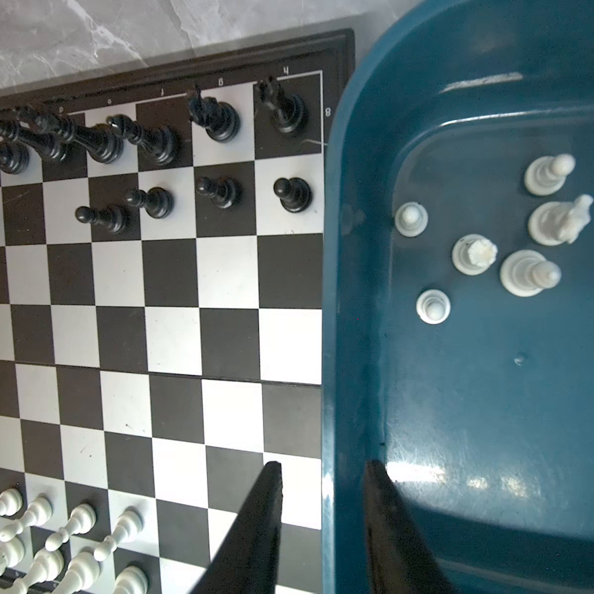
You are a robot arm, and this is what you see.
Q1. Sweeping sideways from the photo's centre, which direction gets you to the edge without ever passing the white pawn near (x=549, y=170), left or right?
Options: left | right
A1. left

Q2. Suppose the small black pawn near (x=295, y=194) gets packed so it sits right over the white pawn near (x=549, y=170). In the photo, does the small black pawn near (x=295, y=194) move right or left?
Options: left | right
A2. right

